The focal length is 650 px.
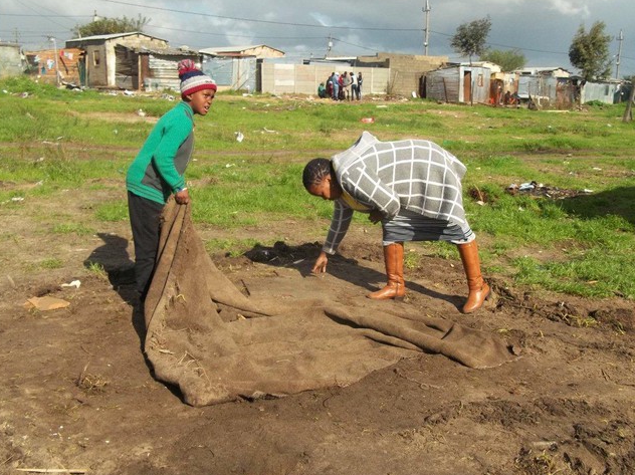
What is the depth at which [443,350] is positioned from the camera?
3.92 metres

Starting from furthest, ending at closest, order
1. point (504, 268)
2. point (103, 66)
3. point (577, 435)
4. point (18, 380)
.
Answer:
point (103, 66)
point (504, 268)
point (18, 380)
point (577, 435)

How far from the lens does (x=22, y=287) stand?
17.0ft

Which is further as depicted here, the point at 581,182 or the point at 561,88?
the point at 561,88

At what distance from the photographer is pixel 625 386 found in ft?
11.8

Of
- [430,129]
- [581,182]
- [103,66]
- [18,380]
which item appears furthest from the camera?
[103,66]

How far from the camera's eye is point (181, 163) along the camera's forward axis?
4.70m

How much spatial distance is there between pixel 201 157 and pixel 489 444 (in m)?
10.8

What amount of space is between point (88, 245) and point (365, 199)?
11.0 ft

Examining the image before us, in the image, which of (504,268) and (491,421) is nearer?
(491,421)

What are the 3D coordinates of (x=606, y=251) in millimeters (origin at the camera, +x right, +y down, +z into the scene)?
(2974, 145, 6609)

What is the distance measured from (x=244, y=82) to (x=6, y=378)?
3576cm

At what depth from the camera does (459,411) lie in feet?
10.9

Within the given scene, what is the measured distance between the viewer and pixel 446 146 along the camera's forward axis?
52.0 ft

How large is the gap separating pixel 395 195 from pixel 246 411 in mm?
1875

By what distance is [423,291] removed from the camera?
5290mm

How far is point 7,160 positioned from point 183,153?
759 cm

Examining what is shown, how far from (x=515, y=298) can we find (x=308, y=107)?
2186 cm

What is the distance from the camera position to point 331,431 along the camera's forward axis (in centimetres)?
314

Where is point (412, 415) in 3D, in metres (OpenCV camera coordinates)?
(0.48, 0.91, 3.30)

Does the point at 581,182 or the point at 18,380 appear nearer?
the point at 18,380

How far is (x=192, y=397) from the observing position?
3.40m

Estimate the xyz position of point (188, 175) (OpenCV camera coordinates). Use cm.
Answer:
(-203, -98, 1033)
